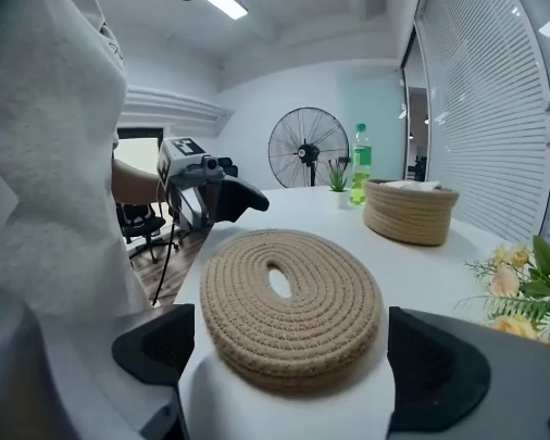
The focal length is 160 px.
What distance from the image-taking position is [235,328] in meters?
0.099

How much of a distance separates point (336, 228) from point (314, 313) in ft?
0.753

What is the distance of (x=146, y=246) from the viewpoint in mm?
2016

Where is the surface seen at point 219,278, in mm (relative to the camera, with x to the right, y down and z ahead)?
(-55, 57, 152)

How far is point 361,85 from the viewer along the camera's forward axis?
1687 millimetres

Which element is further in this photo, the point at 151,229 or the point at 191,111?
the point at 191,111

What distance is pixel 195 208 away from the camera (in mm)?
195

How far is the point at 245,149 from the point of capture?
2.805 meters

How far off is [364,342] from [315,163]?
1.541 m

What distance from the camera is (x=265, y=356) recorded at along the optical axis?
7.4 cm

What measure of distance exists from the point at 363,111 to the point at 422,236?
2.368 meters

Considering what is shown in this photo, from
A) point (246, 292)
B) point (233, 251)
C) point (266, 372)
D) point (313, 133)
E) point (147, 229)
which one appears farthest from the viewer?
point (147, 229)

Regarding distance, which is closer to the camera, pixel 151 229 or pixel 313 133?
pixel 313 133

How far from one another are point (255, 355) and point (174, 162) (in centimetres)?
26.2

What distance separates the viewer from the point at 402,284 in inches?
5.49

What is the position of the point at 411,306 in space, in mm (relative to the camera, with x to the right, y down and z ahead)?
(122, 78, 109)

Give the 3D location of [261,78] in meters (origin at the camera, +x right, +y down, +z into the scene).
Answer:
(-0.255, -2.357, 2.287)

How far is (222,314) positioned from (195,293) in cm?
6.3

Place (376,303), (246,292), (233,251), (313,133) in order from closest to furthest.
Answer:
1. (376,303)
2. (246,292)
3. (233,251)
4. (313,133)

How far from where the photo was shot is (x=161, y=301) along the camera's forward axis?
1136mm

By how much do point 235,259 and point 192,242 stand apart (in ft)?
7.649

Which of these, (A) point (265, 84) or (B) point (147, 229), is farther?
(A) point (265, 84)

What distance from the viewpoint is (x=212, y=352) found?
0.098m
